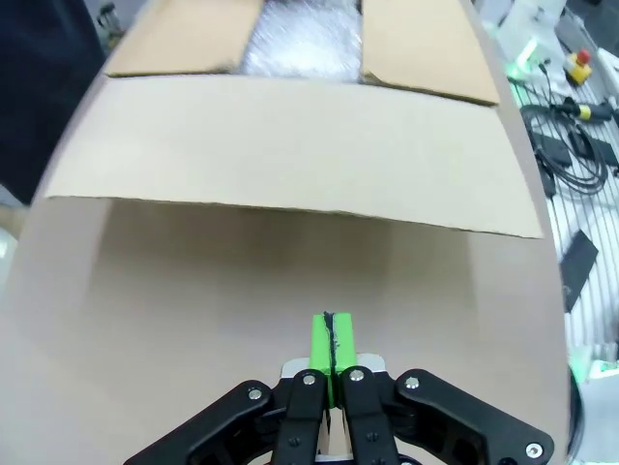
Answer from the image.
How much farther away does the point at x=458, y=333 sit than the point at x=393, y=125? Give it in centimetres. Answer in a sentence.
Answer: The point at x=458, y=333 is farther by 5.1 cm.
How much farther away does the point at x=187, y=408 sit than the point at x=386, y=390? Give it in centimetres. Answer in a sentence.
Answer: The point at x=187, y=408 is farther by 14.1 cm.
How much farther away does the point at x=149, y=358 sit than the point at x=306, y=417? Give it in centimetres. Answer in a sentence.
Answer: The point at x=149, y=358 is farther by 17.1 cm.
how far away is the point at x=414, y=349 from the camera in this shot
Give it in centimetres. Tell me briefly.
Answer: Maybe 27.5 cm.
I want to know how far the point at x=393, y=125 is from the point at x=386, y=390. Give it in centimetres. Tell me briefly.
Answer: Estimated: 18.1 cm.
